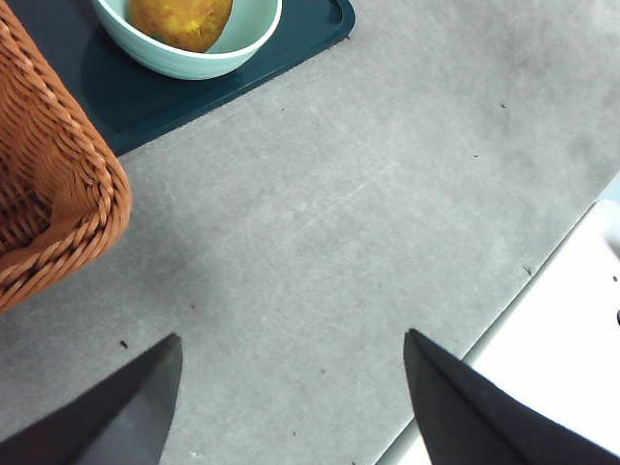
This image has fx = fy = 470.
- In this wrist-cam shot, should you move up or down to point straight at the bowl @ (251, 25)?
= up
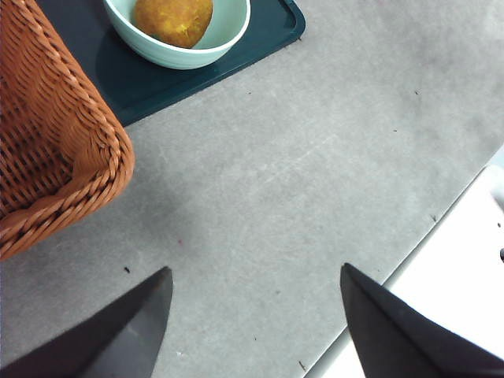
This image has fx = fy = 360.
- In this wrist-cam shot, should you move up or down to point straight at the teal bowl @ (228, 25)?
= up
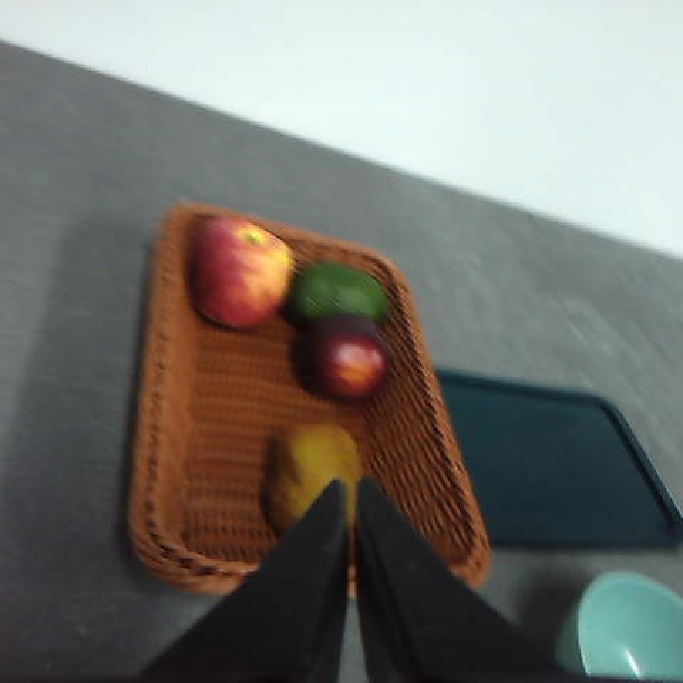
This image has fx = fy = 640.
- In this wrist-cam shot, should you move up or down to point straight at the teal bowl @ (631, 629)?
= down
